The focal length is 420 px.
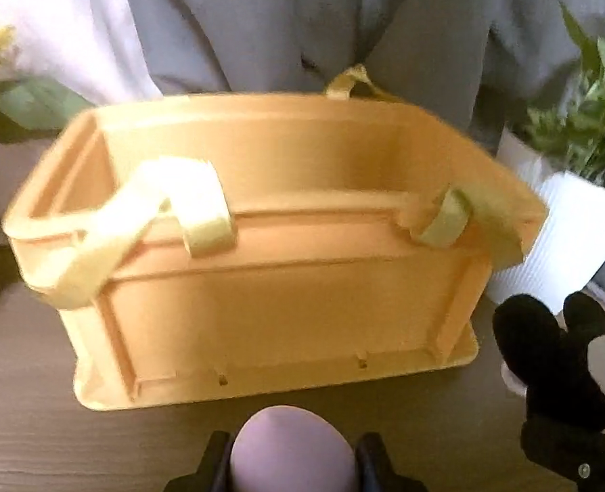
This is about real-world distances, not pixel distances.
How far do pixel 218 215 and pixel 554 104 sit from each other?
411 millimetres

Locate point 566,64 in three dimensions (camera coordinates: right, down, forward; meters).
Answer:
(0.269, -0.206, 0.342)

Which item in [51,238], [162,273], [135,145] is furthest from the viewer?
[135,145]

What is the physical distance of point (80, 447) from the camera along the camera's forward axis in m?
0.208

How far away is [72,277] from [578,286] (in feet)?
1.277

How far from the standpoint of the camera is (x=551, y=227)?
287 mm

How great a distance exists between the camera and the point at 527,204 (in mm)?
221

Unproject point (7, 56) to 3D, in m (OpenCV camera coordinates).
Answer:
(-0.240, -0.178, 0.260)

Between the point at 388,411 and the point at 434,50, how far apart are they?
292 millimetres

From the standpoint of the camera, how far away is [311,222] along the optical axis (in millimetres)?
187

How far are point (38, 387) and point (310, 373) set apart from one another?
7.65 inches

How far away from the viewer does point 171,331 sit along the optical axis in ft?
0.706

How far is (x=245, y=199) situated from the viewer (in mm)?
173

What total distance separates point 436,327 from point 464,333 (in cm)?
3.0

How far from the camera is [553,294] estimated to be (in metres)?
0.326

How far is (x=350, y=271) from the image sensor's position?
21.6cm

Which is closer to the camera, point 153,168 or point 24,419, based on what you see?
point 153,168

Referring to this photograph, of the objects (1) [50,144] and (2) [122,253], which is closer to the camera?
(2) [122,253]

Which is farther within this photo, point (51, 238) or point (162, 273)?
point (162, 273)

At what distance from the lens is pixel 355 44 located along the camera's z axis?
0.353 m

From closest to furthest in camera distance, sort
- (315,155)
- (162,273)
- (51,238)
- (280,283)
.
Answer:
(51,238) → (162,273) → (280,283) → (315,155)

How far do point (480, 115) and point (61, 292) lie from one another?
0.462m

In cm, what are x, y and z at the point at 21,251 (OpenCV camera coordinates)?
(-12.3, -0.4, 15.4)
